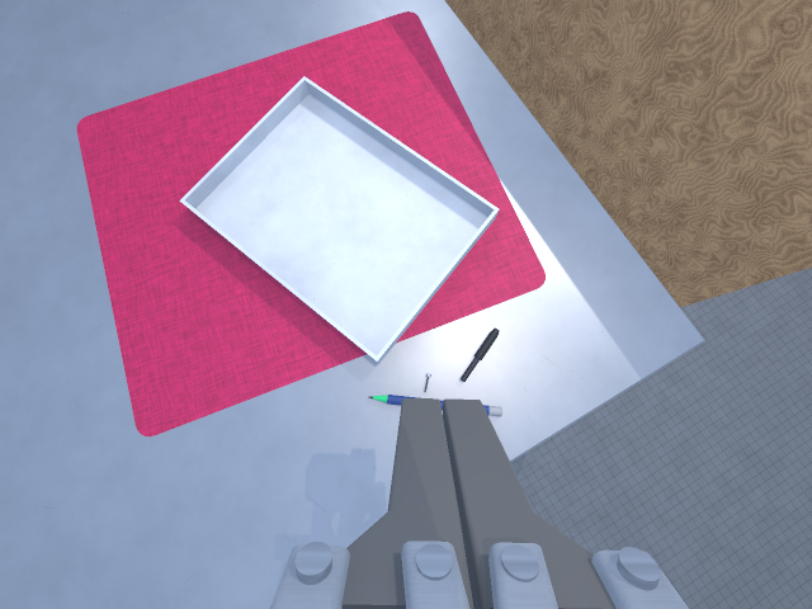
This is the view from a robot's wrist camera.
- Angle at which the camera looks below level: 77°
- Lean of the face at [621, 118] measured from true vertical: 0°
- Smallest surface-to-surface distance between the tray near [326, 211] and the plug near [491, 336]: 7 centimetres
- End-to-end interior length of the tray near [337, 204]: 29 centimetres
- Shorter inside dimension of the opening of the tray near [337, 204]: 21 centimetres
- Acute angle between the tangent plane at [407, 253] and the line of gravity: 90°
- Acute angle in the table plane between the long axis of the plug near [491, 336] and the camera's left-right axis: 54°
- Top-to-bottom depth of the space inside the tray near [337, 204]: 2 centimetres
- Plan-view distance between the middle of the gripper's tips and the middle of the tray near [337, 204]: 24 centimetres
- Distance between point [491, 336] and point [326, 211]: 24 centimetres
